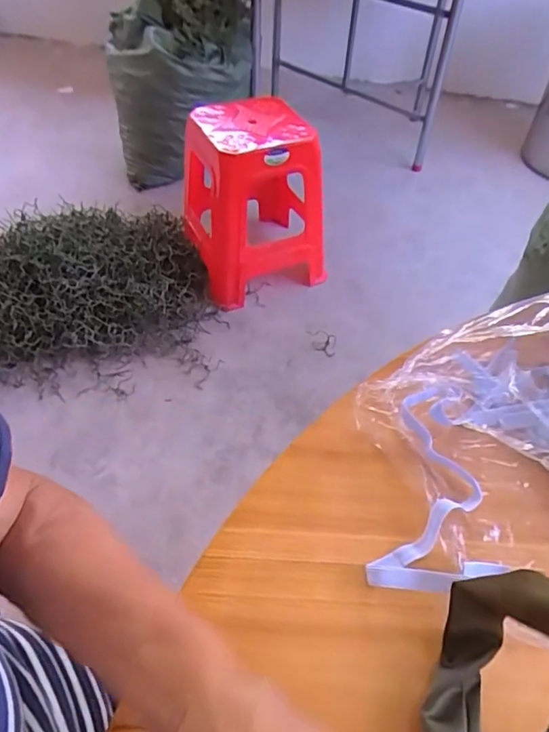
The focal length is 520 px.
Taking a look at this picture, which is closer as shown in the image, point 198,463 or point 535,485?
point 535,485

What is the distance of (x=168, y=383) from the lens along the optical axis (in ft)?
4.649

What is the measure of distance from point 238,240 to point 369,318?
45.5cm

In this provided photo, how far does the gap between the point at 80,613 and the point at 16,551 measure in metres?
0.062

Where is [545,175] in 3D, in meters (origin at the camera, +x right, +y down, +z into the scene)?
(1.103, -0.775, 2.133)

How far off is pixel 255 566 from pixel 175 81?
75.53 inches

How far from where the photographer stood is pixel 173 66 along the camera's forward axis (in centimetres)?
182.3

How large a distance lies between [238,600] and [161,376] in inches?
45.44

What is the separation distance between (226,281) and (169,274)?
6.78 inches

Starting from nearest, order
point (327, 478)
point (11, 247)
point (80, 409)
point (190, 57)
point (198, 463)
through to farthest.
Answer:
1. point (327, 478)
2. point (198, 463)
3. point (80, 409)
4. point (11, 247)
5. point (190, 57)

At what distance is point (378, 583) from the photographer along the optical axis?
12.54 inches

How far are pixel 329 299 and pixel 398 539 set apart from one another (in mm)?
1303

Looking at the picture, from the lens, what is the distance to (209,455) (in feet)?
4.077

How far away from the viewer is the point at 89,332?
142.4 cm

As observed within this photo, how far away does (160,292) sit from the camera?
1529mm

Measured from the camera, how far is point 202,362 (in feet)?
4.744

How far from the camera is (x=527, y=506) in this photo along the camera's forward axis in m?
0.368

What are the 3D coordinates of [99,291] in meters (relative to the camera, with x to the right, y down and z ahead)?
(-0.491, -0.211, 1.473)

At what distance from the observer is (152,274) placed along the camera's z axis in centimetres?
156.3

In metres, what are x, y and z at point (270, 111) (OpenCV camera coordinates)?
(-0.011, -0.746, 1.534)

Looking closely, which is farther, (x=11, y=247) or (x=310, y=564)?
(x=11, y=247)

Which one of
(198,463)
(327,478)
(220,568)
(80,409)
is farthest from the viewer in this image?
(80,409)
